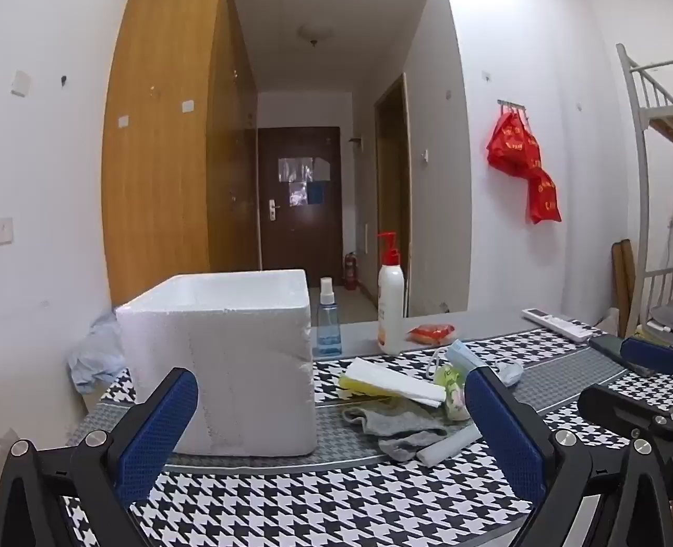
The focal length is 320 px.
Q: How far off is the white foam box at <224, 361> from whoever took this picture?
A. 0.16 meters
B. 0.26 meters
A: B.
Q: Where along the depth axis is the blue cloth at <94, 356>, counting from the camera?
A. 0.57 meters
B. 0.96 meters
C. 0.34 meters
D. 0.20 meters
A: B.
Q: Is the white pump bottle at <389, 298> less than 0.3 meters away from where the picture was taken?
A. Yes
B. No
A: B.
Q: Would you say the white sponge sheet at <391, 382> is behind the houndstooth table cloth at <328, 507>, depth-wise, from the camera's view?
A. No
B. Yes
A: B.
